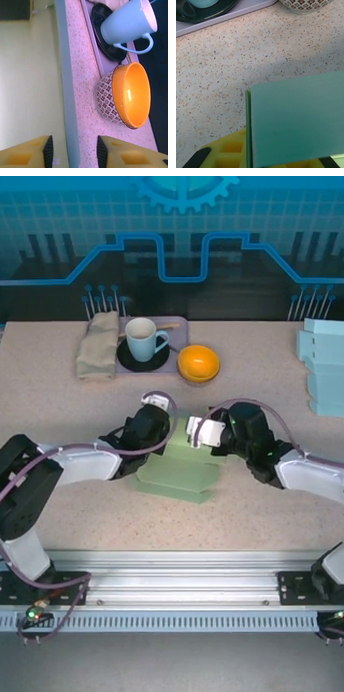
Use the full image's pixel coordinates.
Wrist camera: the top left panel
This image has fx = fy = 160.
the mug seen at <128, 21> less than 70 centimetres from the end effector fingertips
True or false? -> True.
